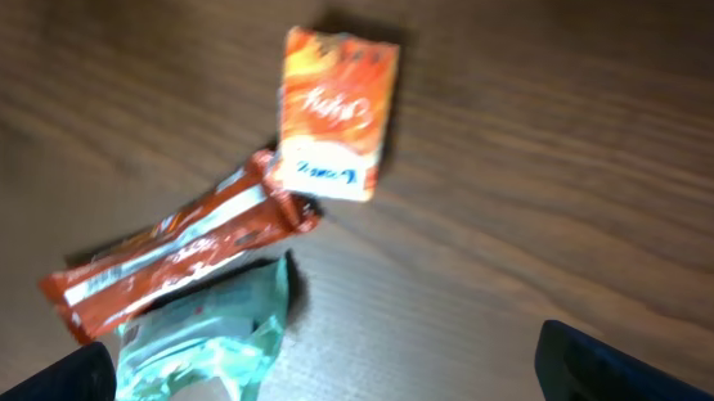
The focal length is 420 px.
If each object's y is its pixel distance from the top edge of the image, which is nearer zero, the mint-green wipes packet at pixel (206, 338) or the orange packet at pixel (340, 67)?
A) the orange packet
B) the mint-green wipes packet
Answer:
A
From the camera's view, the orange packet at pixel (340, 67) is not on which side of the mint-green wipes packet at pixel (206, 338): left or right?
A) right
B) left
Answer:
B
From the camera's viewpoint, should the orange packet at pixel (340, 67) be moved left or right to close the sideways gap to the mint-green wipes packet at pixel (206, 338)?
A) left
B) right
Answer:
A
